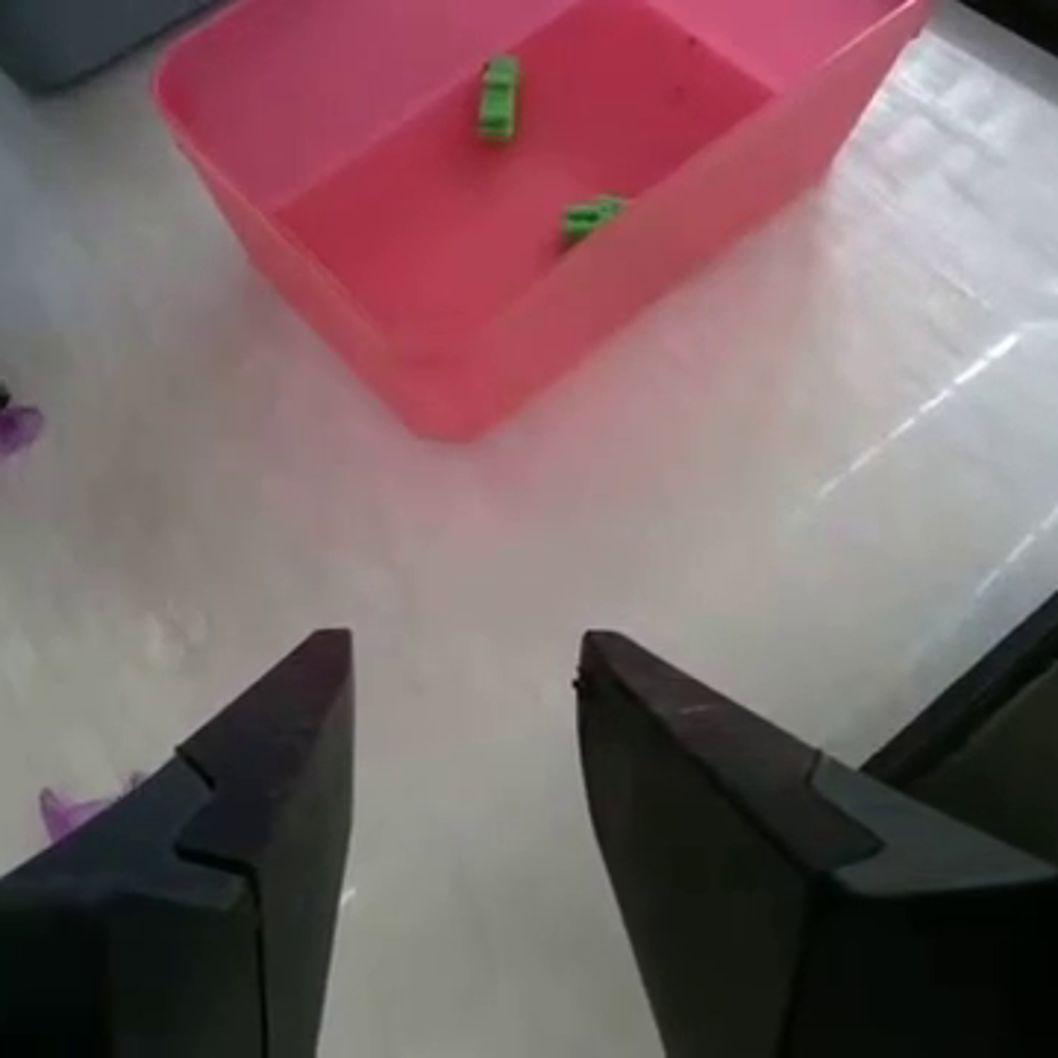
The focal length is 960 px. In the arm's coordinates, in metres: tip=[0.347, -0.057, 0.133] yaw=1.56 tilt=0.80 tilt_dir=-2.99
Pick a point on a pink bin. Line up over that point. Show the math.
Pink bin: at (556, 207)
Where the gripper would land: (534, 831)
Gap right in the picture ~ 0.017 m
Gap up in the picture ~ 0.188 m
Picture right, in the arm's axes = (cos(yaw), sin(yaw)) = (cos(1.56), sin(1.56)) = (0.011, 1.000)
Picture up, in the arm's axes = (-sin(yaw), cos(yaw)) = (-1.000, 0.011)
Move = gap right * picture right + gap up * picture up = 0.017 * (0.011, 1.000) + 0.188 * (-1.000, 0.011) = (-0.188, 0.019) m
New position = tip + move = (0.347, -0.057) + (-0.188, 0.019) = (0.159, -0.038) m
Length of the move = sqrt((-0.188)**2 + 0.019**2) = 0.189 m
Already lined up (within 0.02 m)? 0.189 >= 0.02, so no
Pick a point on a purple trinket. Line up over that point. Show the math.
Purple trinket: at (7, 430)
Where the gripper would land: (534, 831)
Gap right in the picture ~ -0.154 m
Gap up in the picture ~ 0.119 m
Picture right, in the arm's axes = (cos(yaw), sin(yaw)) = (cos(1.56), sin(1.56)) = (0.011, 1.000)
Picture up, in the arm's axes = (-sin(yaw), cos(yaw)) = (-1.000, 0.011)
Move = gap right * picture right + gap up * picture up = -0.154 * (0.011, 1.000) + 0.119 * (-1.000, 0.011) = (-0.121, -0.153) m
New position = tip + move = (0.347, -0.057) + (-0.121, -0.153) = (0.226, -0.210) m
Length of the move = sqrt((-0.121)**2 + (-0.153)**2) = 0.195 m
Already lined up (within 0.02 m)? 0.195 >= 0.02, so no
